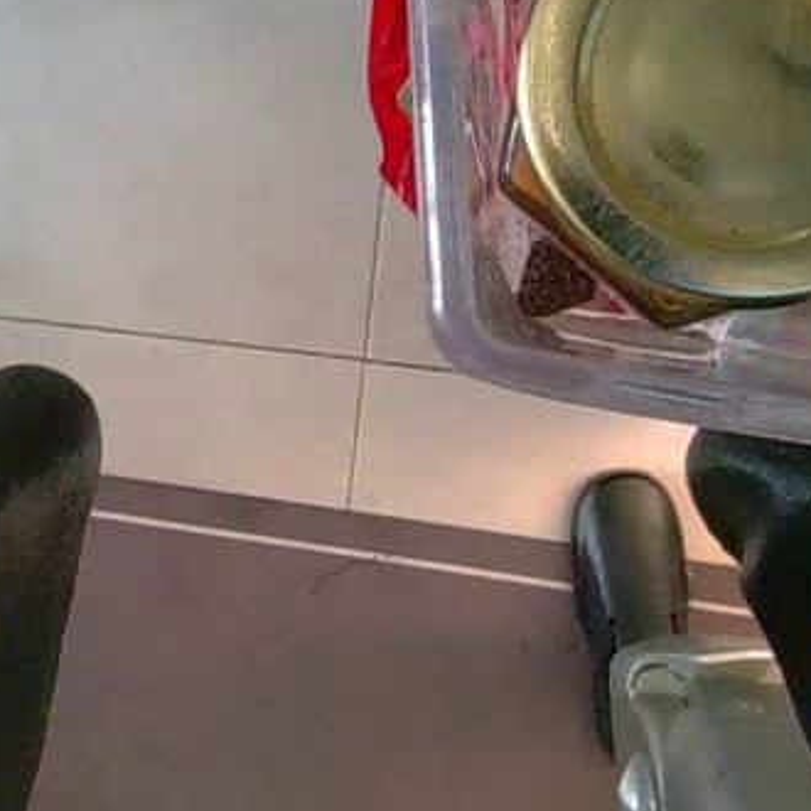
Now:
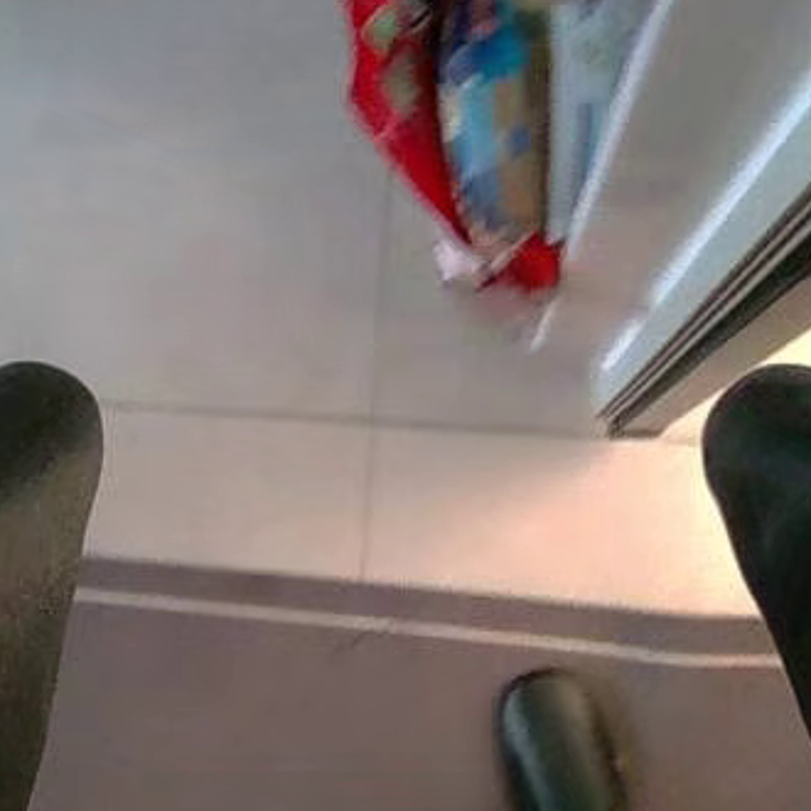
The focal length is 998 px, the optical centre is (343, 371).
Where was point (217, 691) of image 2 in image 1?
[207, 607]
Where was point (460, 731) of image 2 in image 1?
[439, 658]
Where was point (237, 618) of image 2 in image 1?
[226, 539]
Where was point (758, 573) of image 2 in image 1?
on the gripper
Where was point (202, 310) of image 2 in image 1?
[187, 227]
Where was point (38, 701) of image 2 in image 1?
on the gripper
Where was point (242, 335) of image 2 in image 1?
[229, 256]
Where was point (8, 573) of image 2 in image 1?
on the gripper
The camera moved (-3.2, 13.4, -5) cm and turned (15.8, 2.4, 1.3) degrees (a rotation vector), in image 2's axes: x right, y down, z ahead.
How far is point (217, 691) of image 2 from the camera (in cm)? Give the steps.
Match in image 1: (207, 607)
Lens distortion: small
With the camera's turn undone = (207, 607) rotated by (-15.8, -2.4, -1.3) degrees = (155, 934)
Disparity in y = 934 − 691 = 243 px
Pixels from centre = 934 − 371 = 563 px
Depth = (focal length × move down − pixels from centre × move ahead) ÷ disparity = (998 × 13.4 − 563 × (-5)) ÷ 243 = (13373.2 − (-2815)) ÷ 243 = 16188.2 ÷ 243 = 66.6 cm
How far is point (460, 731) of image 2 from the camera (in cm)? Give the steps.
Match in image 1: (439, 658)
Lens distortion: small
With the camera's turn undone = (439, 658) rotated by (-15.8, -2.4, -1.3) degrees = (417, 987)
Disparity in y = 987 − 731 = 256 px
Pixels from centre = 987 − 371 = 616 px
Depth = (focal length × move down − pixels from centre × move ahead) ÷ disparity = (998 × 13.4 − 616 × (-5)) ÷ 256 = (13373.2 − (-3080)) ÷ 256 = 16453.2 ÷ 256 = 64.3 cm
